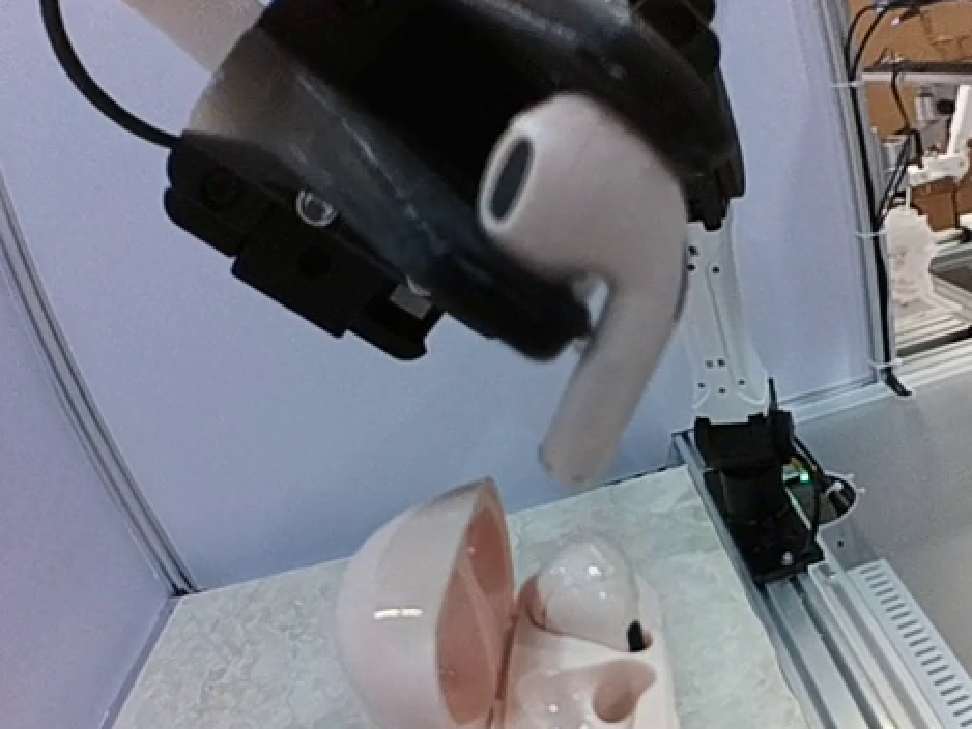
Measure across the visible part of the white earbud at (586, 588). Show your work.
True span: about 1.3 cm
Edges: (537, 574), (638, 603)
Apparent span = sqrt((638 - 537)^2 + (603 - 574)^2) = 105 px
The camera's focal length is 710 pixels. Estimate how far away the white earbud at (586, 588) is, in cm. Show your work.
Distance = focal length * true span / apparent span = 710 * 1.3 / 105 = 8.8 cm
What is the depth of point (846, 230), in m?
0.794
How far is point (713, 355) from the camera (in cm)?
57.0
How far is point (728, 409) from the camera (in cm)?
59.6
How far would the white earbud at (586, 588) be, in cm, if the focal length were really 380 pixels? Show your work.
Distance = focal length * true span / apparent span = 380 * 1.3 / 105 = 4.7 cm
